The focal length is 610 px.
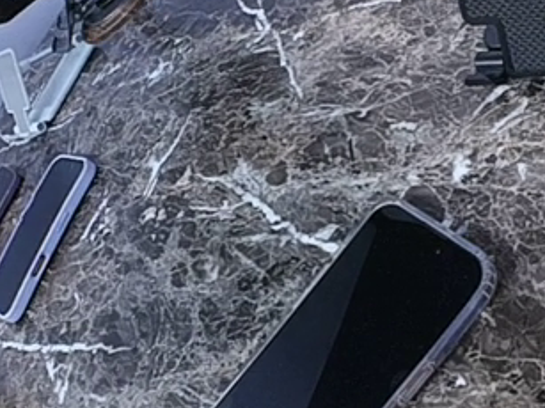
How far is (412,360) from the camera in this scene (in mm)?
229

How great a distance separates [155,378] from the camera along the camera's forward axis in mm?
331

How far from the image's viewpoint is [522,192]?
0.806ft

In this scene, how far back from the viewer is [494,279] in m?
0.230

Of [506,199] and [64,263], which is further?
[64,263]

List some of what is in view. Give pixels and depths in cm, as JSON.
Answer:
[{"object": "dark phone", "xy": [355, 362], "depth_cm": 24.5}]

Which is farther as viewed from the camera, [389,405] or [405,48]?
[405,48]

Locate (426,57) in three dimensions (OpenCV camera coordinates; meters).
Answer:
(0.085, -0.081, 0.322)

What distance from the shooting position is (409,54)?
33.3 cm

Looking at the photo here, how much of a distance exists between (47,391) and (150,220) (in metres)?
0.141

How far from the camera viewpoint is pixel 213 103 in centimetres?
43.4

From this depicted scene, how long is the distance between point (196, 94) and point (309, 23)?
0.345 feet

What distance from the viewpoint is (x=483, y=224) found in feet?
0.824

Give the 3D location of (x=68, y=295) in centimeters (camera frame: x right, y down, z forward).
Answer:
(-15.1, 6.8, 43.1)

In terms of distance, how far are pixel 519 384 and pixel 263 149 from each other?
21.5 cm

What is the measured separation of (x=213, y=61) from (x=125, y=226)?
146mm

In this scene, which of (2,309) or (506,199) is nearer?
(506,199)

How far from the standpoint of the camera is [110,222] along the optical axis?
1.444ft
